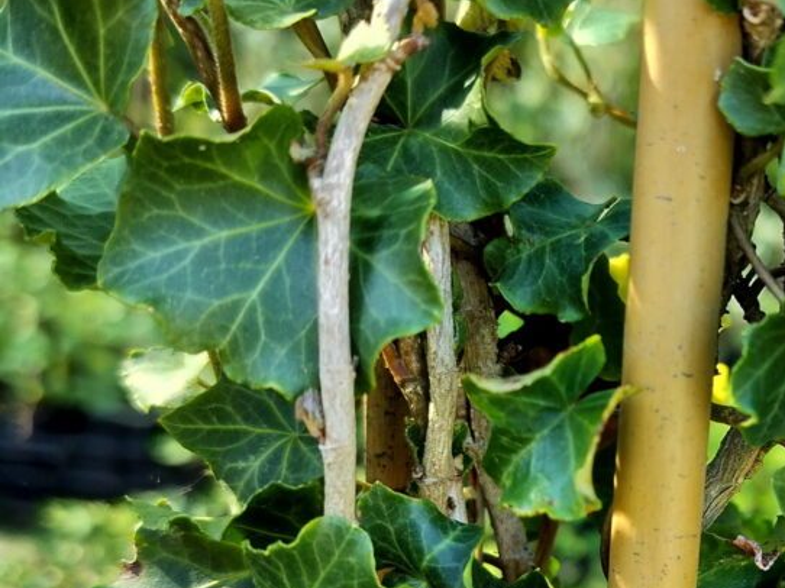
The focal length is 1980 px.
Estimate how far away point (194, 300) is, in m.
0.37
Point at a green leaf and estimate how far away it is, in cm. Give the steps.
Position in the image: (258, 252)
Endpoints: (119, 210), (438, 312)
Apparent size = √((438 - 119)² + (312 - 210)²) = 335 px
Real size ≈ 6.3 cm
Depth = focal length × real size / apparent size = 1980 × 6.3 / 335 = 37.2 cm
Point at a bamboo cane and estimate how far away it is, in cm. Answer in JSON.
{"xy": [666, 413], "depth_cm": 37.5}
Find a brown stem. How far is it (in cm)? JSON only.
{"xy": [219, 34], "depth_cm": 37.4}
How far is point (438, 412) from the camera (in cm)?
40.3
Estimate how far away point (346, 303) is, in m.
0.37
